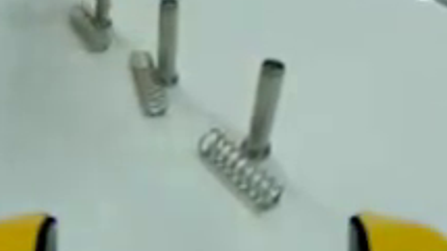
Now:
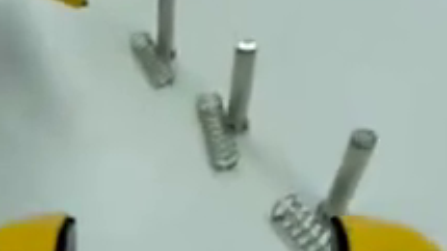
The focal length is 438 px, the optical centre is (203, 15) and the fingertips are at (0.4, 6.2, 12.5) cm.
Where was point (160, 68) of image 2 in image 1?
[97, 36]
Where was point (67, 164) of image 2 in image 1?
[19, 136]
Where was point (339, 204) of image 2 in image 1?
[261, 138]
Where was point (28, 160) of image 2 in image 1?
out of view
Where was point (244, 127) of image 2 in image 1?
[173, 80]
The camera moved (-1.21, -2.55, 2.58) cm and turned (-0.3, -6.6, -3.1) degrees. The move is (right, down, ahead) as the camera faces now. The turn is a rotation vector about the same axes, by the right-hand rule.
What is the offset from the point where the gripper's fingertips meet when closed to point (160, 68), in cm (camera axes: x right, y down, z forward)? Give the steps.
In image 1: (97, 36)
Lens distortion: small
Corrected for the turn = (97, 36) rotated by (0.3, 6.6, 3.1) degrees = (148, 29)
Disparity in y = 29 − 68 = -39 px
Pixels from centre = 29 − 15 = 14 px
Depth = (focal length × move down − pixels from centre × move ahead) / disparity = (438 × (-2.55) − 14 × 2.58) / (-39) = (-1116.9 − 36.12) / (-39) = -1153.02 / (-39) = 29.6 cm
Right of the camera = (x − centre x) × depth / focal length = (160 − 203) × 29.6 / 438 = -2.9 cm
Down from the camera = (y − centre y) × depth / focal length = (68 − 15) × 29.6 / 438 = 3.6 cm
From the fingertips = (right, down, depth) − fingertips = (-2.9, 3.6, 29.6) − (0.4, 6.2, 12.5) = (-3.3, -2.6, 17.1) cm
Would the fingertips close on that exact spot? no
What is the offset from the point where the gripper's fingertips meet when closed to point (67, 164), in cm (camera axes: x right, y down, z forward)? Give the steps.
In image 1: (19, 136)
Lens distortion: too large to triangulate
Depth ≈ 21.5 cm
Right of the camera ≈ -7.2 cm
Down from the camera ≈ 8.0 cm
From the fingertips = (right, down, depth) − fingertips = (-7.2, 8.0, 21.5) − (0.4, 6.2, 12.5) = (-7.6, 1.8, 9.0) cm
Would the fingertips close on that exact spot? no
